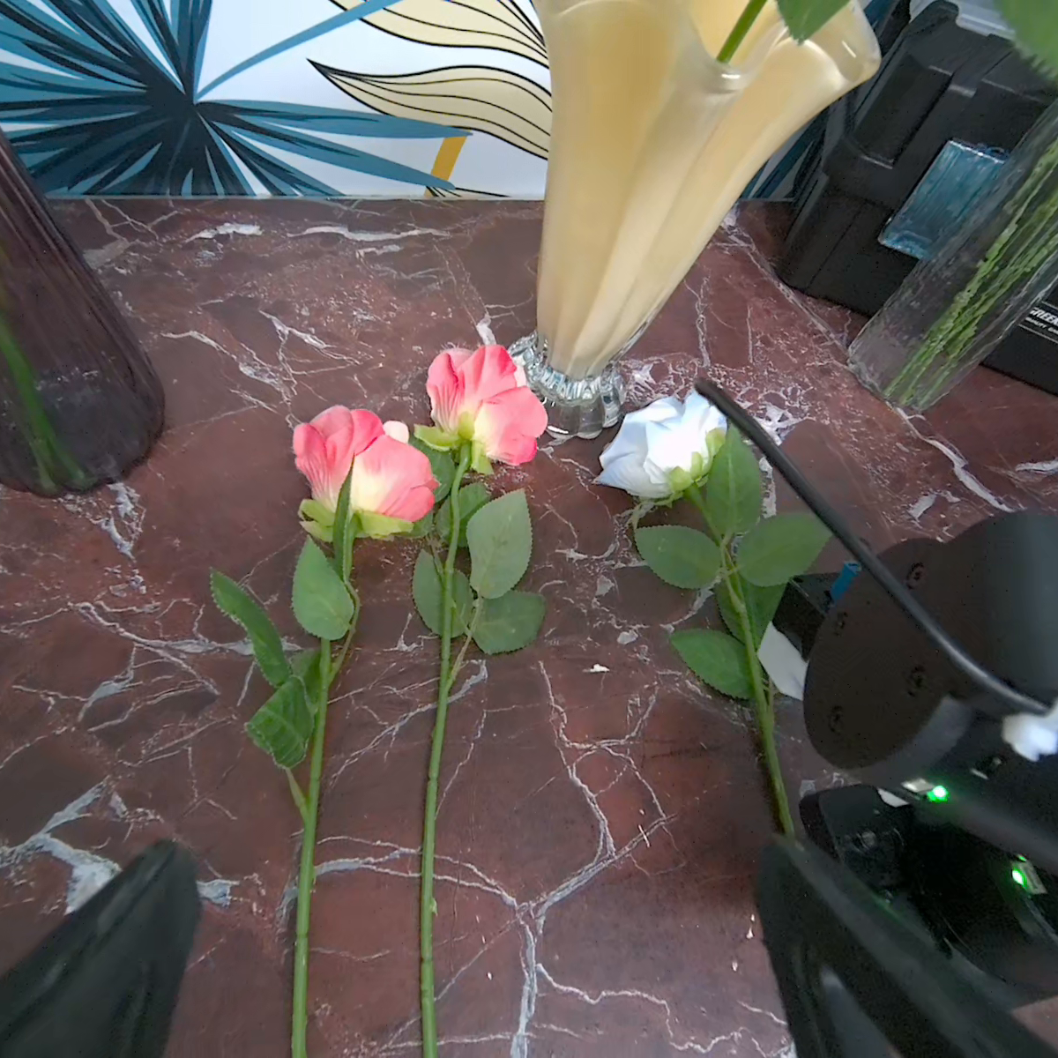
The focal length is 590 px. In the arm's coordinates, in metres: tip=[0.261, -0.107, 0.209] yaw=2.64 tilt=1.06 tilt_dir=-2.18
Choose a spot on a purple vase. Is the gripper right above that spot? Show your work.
Purple vase: at (39, 380)
Going straight down, the gripper lands at: (393, 912)
Gap right in the image: about -0.187 m
Gap up in the image: about 0.199 m
Image right, in the arm's axes = (cos(yaw), sin(yaw)) = (cos(2.64), sin(2.64)) = (-0.877, 0.481)
Image up, in the arm's axes = (-sin(yaw), cos(yaw)) = (-0.481, -0.877)
Move = gap right * image right + gap up * image up = -0.187 * (-0.877, 0.481) + 0.199 * (-0.481, -0.877) = (0.068, -0.264) m
Target = tip + move = (0.261, -0.107) + (0.068, -0.264) = (0.329, -0.371) m
Distance to move = sqrt(0.068^2 + (-0.264)^2) = 0.273 m
Lined up (within 0.02 m)? 0.273 >= 0.02, so no
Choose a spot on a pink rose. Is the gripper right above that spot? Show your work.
Pink rose: at (345, 443)
Going straight down, the gripper lands at: (393, 912)
Gap right in the image: about -0.044 m
Gap up in the image: about 0.198 m
Image right, in the arm's axes = (cos(yaw), sin(yaw)) = (cos(2.64), sin(2.64)) = (-0.877, 0.481)
Image up, in the arm's axes = (-sin(yaw), cos(yaw)) = (-0.481, -0.877)
Move = gap right * image right + gap up * image up = -0.044 * (-0.877, 0.481) + 0.198 * (-0.481, -0.877) = (-0.057, -0.195) m
Target = tip + move = (0.261, -0.107) + (-0.057, -0.195) = (0.204, -0.302) m
Distance to move = sqrt((-0.057)^2 + (-0.195)^2) = 0.203 m
Lined up (within 0.02 m)? 0.203 >= 0.02, so no
